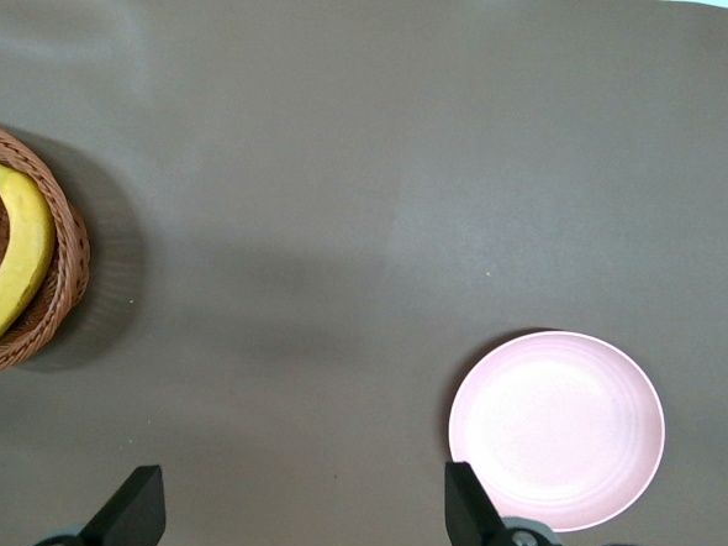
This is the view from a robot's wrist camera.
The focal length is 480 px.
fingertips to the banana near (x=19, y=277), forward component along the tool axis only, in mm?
317 mm
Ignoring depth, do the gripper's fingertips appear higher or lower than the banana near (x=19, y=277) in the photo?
lower
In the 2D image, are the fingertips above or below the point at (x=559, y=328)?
below
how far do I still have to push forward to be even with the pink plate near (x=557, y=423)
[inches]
11.6 in
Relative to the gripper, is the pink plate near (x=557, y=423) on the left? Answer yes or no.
no
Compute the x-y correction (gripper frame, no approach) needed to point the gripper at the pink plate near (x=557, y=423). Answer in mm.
right 232 mm, down 98 mm
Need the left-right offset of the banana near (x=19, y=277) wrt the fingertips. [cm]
left 30.1 cm
